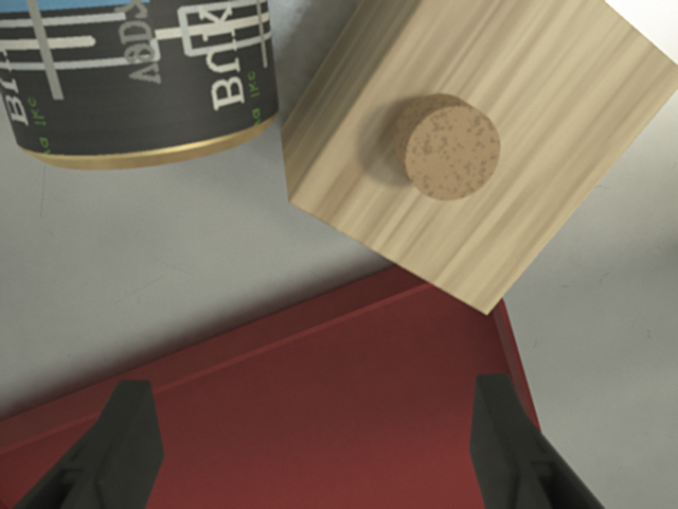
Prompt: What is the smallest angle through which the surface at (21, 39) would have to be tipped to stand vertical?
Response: About 62 deg

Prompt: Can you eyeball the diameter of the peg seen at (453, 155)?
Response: About 22 mm

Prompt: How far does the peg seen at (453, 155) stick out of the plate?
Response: About 14 mm

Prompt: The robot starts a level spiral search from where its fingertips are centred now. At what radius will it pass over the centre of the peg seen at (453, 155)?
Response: About 55 mm

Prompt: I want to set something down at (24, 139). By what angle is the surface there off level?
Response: About 49 deg

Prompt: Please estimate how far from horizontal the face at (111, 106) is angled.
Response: About 2 deg

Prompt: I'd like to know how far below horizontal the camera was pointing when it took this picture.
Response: About 63 deg

